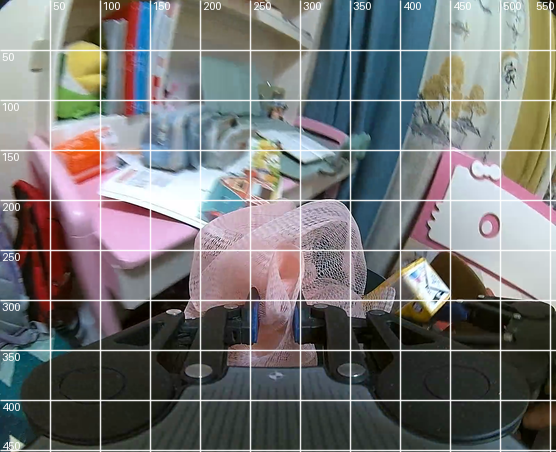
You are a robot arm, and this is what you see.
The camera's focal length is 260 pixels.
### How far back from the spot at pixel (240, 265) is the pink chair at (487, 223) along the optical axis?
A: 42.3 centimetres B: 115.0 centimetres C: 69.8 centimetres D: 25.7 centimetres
C: 69.8 centimetres

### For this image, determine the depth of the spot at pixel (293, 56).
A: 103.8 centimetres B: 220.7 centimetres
A: 103.8 centimetres

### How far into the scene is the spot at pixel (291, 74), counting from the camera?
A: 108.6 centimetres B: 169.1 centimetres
A: 108.6 centimetres

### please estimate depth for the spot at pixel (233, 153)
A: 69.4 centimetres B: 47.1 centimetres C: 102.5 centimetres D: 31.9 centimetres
B: 47.1 centimetres

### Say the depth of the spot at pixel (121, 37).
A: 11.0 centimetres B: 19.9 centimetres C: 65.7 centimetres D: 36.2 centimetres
D: 36.2 centimetres

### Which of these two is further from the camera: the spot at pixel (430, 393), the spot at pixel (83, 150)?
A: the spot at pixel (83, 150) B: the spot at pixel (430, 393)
A: the spot at pixel (83, 150)

